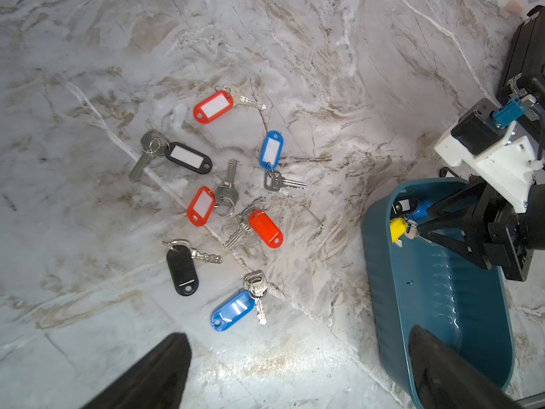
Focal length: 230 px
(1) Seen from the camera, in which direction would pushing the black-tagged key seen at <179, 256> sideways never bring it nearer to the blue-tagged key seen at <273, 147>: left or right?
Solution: left
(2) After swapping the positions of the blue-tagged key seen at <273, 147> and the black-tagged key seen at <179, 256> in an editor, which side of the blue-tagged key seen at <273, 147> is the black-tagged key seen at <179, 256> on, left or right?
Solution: right
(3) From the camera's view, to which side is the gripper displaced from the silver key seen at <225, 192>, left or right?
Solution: right
